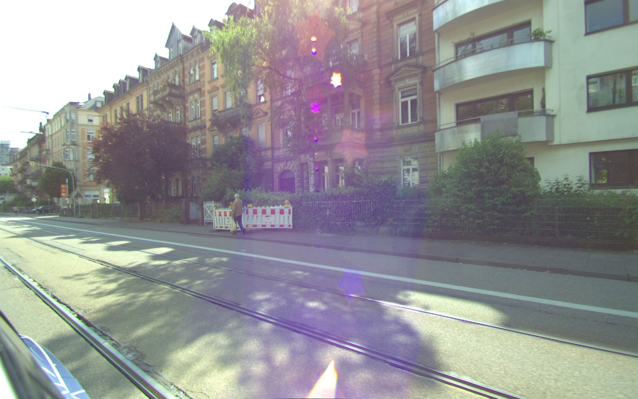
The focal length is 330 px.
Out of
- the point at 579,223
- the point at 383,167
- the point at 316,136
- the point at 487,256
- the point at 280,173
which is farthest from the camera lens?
the point at 280,173

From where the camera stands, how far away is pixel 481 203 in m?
10.1

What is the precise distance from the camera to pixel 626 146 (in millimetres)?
12077

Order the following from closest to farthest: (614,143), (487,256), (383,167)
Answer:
(487,256), (614,143), (383,167)

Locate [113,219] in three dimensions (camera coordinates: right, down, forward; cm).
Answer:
(-1850, 191, 3065)

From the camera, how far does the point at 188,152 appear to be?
29.3 m

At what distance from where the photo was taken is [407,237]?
1159cm

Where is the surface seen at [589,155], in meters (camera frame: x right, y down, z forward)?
(10.61, -1.62, 12.78)

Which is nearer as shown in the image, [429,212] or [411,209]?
[429,212]

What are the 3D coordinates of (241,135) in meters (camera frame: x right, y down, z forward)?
(-5.69, -4.78, 26.04)

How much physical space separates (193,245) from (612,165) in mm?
22084

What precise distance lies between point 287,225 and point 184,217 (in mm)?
9690

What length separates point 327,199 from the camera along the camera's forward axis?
1397 centimetres

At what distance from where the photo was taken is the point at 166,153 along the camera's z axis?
26.2m

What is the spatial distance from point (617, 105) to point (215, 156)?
78.7 feet

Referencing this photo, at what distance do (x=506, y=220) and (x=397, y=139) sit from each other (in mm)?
9305

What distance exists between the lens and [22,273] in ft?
24.4

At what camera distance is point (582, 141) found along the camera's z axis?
12.9m

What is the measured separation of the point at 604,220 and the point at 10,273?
1409 centimetres

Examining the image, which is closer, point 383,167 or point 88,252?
point 88,252

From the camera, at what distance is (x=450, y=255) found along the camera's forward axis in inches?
314

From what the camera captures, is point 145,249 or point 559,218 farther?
point 145,249

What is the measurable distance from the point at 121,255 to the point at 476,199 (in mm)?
10587
